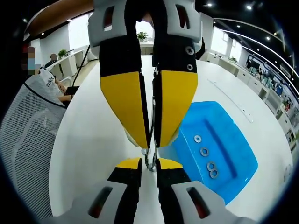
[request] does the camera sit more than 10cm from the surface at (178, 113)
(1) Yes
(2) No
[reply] 2
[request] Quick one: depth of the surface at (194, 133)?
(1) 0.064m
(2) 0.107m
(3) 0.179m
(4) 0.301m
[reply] 3
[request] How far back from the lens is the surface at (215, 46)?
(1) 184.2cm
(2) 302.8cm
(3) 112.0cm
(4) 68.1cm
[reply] 2
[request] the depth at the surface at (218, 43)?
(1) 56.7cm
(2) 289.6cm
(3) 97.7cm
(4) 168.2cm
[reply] 2
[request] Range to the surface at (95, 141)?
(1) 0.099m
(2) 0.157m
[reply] 2
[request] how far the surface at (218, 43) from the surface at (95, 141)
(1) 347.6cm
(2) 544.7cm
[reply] 2
